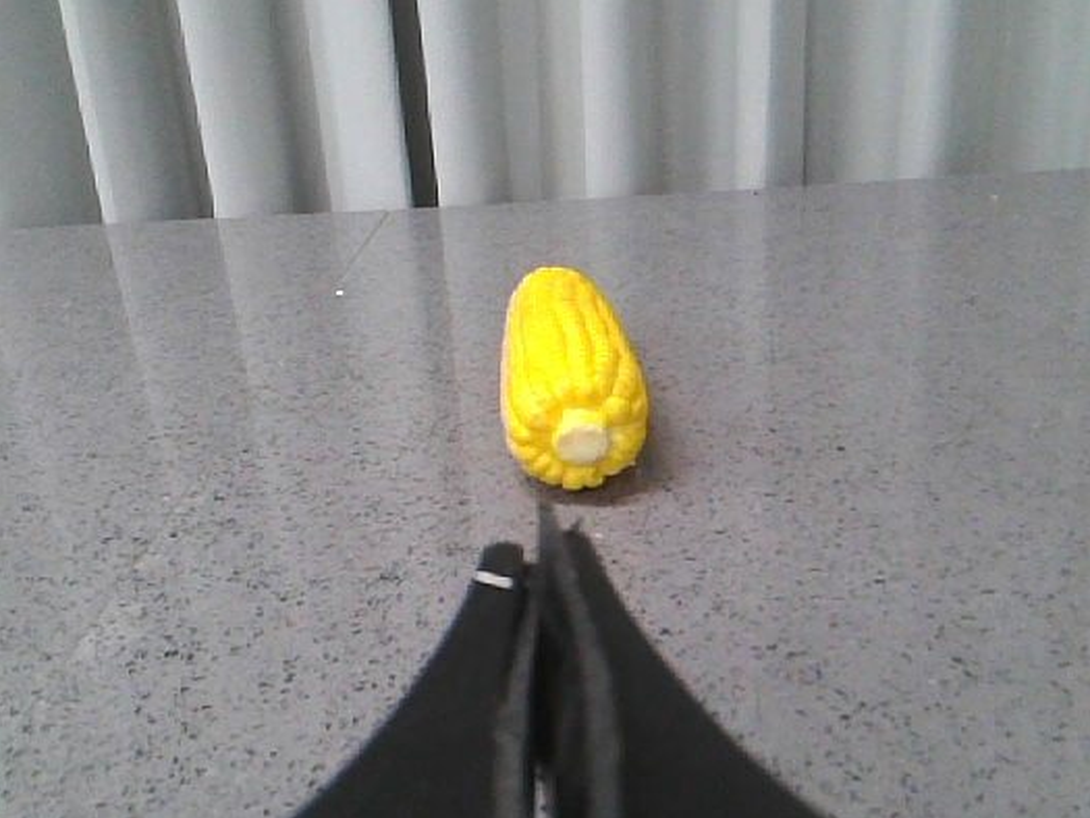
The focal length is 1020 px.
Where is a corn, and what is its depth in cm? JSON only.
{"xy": [574, 380], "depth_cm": 33.7}
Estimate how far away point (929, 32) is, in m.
0.71
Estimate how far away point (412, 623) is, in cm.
29.0
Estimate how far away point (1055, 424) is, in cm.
37.6
